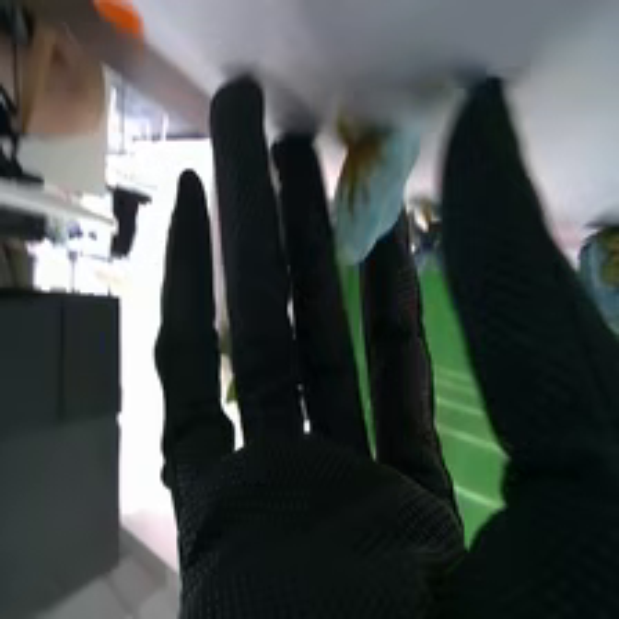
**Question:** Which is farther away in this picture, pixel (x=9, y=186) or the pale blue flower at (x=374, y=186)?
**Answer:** Pixel (x=9, y=186).

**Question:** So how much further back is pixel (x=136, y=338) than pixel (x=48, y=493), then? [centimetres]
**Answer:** 185 centimetres.

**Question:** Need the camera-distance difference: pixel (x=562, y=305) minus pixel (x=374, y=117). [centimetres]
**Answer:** -4 centimetres.

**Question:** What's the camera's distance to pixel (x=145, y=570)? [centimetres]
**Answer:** 226 centimetres.

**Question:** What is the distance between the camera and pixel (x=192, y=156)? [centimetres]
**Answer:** 218 centimetres.

